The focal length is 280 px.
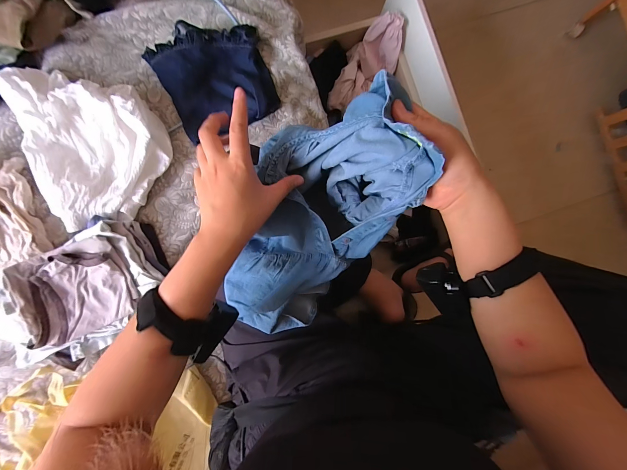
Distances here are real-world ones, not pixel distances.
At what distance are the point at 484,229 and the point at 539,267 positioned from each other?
0.825ft

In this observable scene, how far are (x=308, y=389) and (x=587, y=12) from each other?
5.846 feet

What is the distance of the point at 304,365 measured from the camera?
1.269 feet

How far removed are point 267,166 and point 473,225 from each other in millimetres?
239

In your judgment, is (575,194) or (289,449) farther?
(575,194)

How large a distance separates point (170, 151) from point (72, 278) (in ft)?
0.922

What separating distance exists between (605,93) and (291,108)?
4.730 feet

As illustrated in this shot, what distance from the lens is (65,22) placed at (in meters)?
0.515

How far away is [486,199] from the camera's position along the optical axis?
269 millimetres

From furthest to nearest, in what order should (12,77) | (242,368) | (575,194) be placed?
1. (575,194)
2. (12,77)
3. (242,368)

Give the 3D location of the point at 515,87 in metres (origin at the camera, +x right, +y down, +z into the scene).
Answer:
(1.080, -0.788, 1.483)

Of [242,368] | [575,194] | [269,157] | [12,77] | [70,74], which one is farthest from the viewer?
[575,194]

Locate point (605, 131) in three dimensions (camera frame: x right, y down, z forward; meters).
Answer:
(1.251, -0.442, 1.188)

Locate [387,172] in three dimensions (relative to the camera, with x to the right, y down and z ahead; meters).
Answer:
(0.073, -0.062, 0.274)

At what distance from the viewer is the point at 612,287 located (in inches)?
13.85

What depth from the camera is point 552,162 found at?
4.623 feet

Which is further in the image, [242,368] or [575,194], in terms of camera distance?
[575,194]

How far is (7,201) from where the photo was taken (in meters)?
0.497

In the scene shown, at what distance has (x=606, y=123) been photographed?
1.184 metres

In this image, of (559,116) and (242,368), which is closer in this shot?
(242,368)

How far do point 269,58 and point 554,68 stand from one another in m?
1.502

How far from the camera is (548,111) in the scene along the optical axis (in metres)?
1.387

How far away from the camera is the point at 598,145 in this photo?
122.1 centimetres
